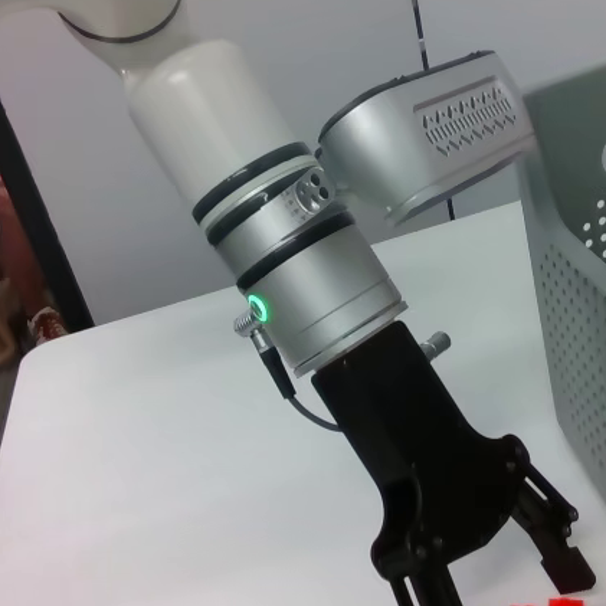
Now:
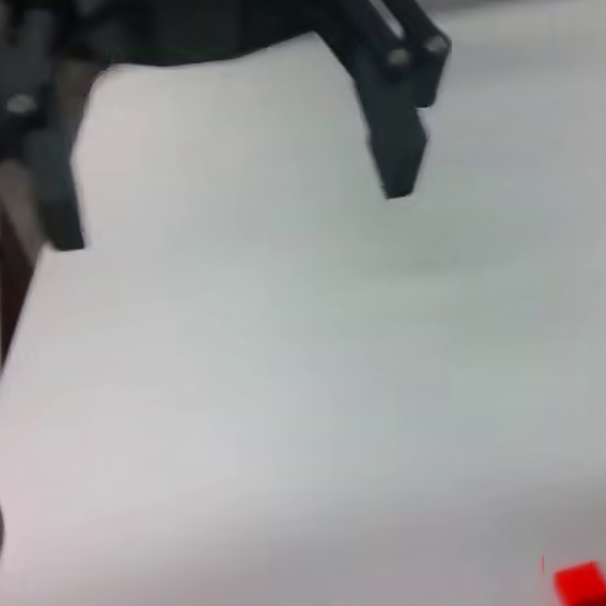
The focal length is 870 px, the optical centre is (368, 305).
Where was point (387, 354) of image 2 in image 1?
[310, 539]
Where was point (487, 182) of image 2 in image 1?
hidden
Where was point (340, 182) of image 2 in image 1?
[252, 396]
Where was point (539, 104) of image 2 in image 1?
[415, 306]
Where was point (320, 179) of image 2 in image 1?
[234, 396]
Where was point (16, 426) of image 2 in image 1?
out of view
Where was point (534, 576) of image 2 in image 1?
out of view
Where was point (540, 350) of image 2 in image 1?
hidden
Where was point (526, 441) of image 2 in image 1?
hidden
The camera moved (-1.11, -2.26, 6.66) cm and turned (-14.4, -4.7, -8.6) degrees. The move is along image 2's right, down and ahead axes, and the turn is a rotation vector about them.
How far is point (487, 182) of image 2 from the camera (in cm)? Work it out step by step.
Match in image 1: hidden, so can't triangulate
Depth ≈ 53.6 cm
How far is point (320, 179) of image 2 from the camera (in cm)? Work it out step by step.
Match in image 1: (234, 396)
Lens distortion: small
Without the rotation = (234, 396) rotated by (14.4, 4.7, 8.6) degrees = (310, 161)
Shift in y = 161 − 179 = -18 px
Pixels from centre = 161 − 305 = -144 px
Depth = (focal length × move down − pixels from centre × move ahead) / shift = (870 × (-2.26) − (-144) × 6.66) / (-18) = (-1966.2 − (-959.04)) / (-18) = -1007.16 / (-18) = 56.0 cm
